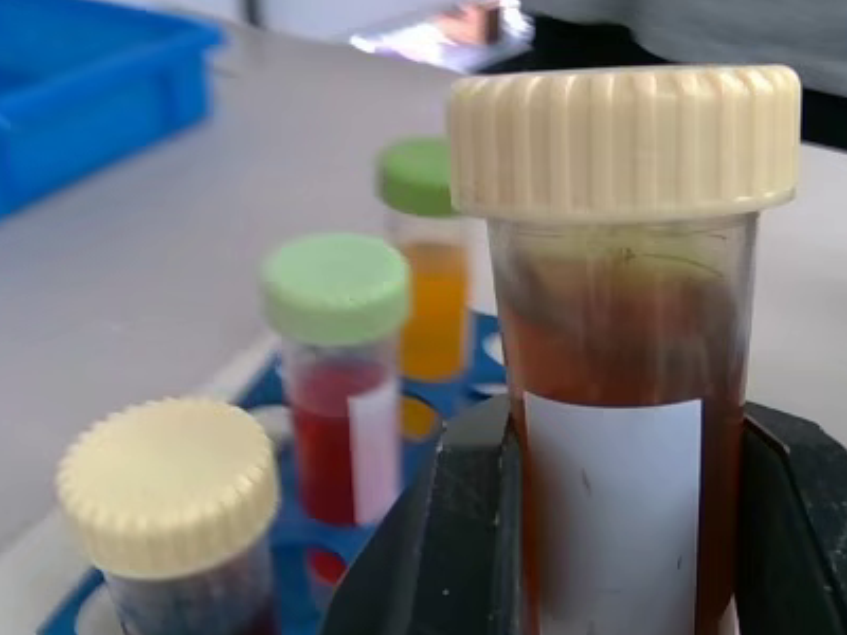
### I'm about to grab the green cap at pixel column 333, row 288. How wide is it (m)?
0.033 m.

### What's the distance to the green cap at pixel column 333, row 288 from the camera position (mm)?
186 mm.

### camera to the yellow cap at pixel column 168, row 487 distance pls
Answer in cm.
13.3 cm.

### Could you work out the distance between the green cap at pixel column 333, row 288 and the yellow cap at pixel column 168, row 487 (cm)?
6.7 cm.

